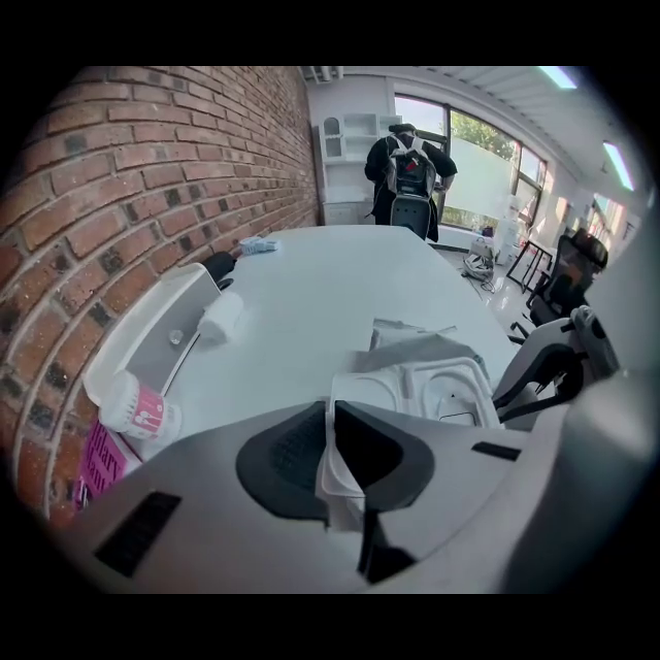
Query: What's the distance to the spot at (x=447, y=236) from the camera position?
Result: about 206.8 cm
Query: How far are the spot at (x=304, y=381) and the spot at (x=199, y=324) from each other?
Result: about 15.1 cm
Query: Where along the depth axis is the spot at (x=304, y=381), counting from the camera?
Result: about 14.8 cm
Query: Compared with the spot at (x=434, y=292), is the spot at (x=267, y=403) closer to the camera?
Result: yes
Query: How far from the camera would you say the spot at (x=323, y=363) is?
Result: about 15.9 cm
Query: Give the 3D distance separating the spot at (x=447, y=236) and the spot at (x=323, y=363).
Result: about 322.1 cm
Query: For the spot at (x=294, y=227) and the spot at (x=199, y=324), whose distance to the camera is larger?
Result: the spot at (x=294, y=227)
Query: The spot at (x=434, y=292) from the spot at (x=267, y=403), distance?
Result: about 29.0 cm
